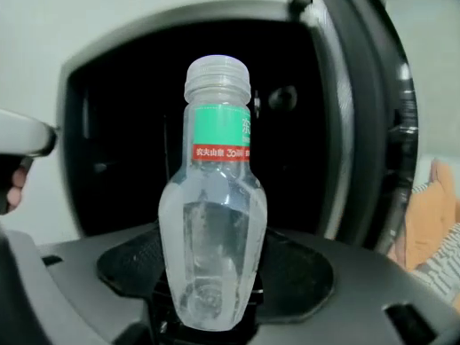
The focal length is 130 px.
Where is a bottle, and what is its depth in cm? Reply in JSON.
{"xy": [212, 206], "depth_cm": 5.9}
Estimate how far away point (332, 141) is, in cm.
9.8
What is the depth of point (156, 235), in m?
0.07
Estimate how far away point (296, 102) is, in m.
0.12
